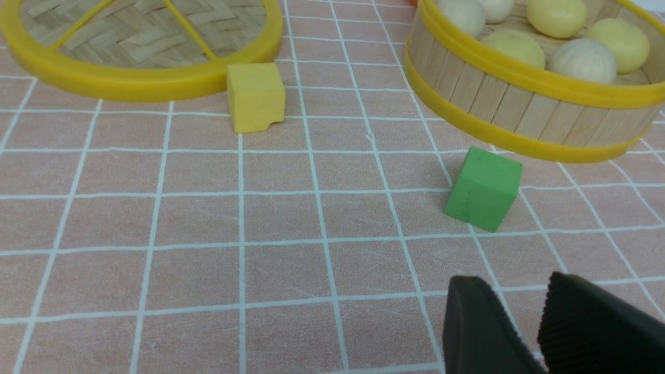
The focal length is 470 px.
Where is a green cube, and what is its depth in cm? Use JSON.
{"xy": [486, 186], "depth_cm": 29.8}
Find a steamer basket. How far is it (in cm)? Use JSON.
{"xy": [559, 118], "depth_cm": 35.7}
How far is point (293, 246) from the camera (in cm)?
28.9
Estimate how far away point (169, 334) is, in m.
0.23
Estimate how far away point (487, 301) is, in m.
0.10
